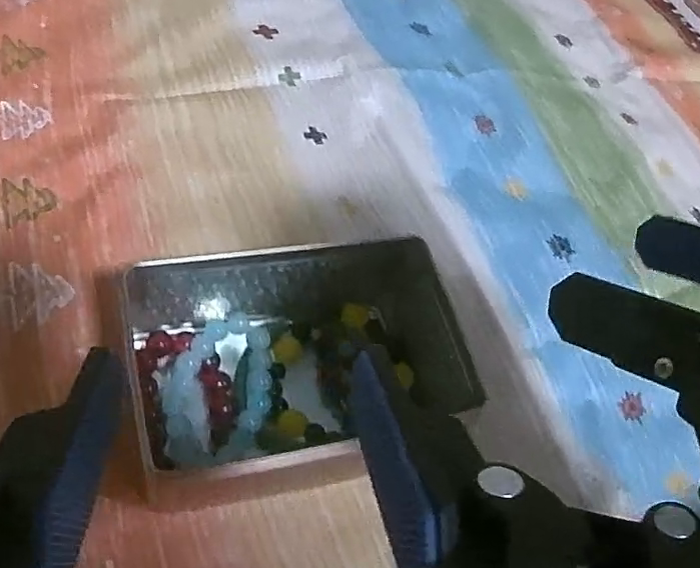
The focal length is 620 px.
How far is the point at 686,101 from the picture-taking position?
59.4cm

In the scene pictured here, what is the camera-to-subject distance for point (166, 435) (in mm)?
264

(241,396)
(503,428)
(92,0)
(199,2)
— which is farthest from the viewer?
(199,2)

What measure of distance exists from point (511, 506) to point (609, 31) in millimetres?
687

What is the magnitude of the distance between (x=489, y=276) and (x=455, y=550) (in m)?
0.310

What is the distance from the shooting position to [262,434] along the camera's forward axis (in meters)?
0.280

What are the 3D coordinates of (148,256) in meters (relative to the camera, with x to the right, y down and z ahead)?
(-0.105, -0.014, 0.312)

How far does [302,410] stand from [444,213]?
0.540 feet

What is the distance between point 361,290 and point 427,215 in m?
0.101

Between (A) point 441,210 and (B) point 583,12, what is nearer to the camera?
(A) point 441,210

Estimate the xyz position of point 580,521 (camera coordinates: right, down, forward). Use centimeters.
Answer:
(3.2, 3.3, 7.6)

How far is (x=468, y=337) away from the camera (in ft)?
1.130

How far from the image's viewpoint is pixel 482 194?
41.0 cm

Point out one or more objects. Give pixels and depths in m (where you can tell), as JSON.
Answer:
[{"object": "striped bedspread", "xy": [475, 75], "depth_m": 0.480}, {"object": "pale blue bracelet", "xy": [226, 396]}, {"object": "metal tin", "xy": [412, 301], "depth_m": 0.298}]

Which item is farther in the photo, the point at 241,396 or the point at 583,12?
the point at 583,12

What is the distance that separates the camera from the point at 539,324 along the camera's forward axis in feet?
1.194

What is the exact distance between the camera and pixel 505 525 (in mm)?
75

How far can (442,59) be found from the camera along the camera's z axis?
1.570 feet
